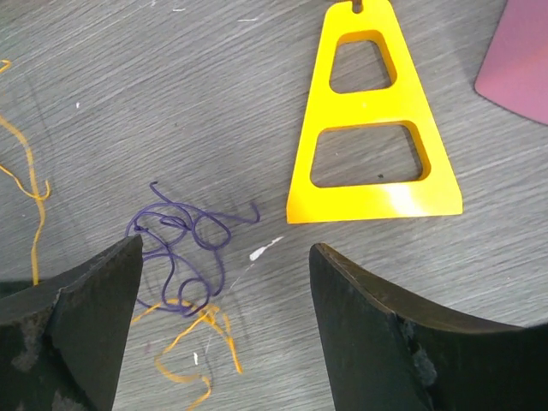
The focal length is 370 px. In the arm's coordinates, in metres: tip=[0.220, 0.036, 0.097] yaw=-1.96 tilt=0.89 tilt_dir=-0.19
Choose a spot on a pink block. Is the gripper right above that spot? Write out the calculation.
Pink block: at (543, 60)
Going straight down, the gripper lands at: (260, 230)
Error right in the picture ≈ 0.133 m
Error up in the picture ≈ 0.082 m
Picture right, in the arm's axes = (cos(yaw), sin(yaw)) = (cos(-1.96), sin(-1.96)) = (-0.379, -0.925)
Picture up, in the arm's axes = (-sin(yaw), cos(yaw)) = (0.925, -0.379)
Move = error right × picture right + error up × picture up = 0.133 × (-0.379, -0.925) + 0.082 × (0.925, -0.379) = (0.025, -0.154) m
New position = tip + move = (0.220, 0.036) + (0.025, -0.154) = (0.245, -0.118) m
Length of the move = √(0.025² + (-0.154)²) = 0.156 m
Lined up (within 0.02 m)? 0.156 ≥ 0.02, so no
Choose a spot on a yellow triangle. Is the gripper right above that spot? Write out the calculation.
Yellow triangle: at (372, 128)
Going straight down, the gripper lands at: (260, 230)
Error right in the picture ≈ 0.067 m
Error up in the picture ≈ 0.064 m
Picture right, in the arm's axes = (cos(yaw), sin(yaw)) = (cos(-1.96), sin(-1.96)) = (-0.379, -0.925)
Picture up, in the arm's axes = (-sin(yaw), cos(yaw)) = (0.925, -0.379)
Move = error right × picture right + error up × picture up = 0.067 × (-0.379, -0.925) + 0.064 × (0.925, -0.379) = (0.034, -0.086) m
New position = tip + move = (0.220, 0.036) + (0.034, -0.086) = (0.254, -0.050) m
Length of the move = √(0.034² + (-0.086)²) = 0.092 m
Lined up (within 0.02 m)? 0.092 ≥ 0.02, so no
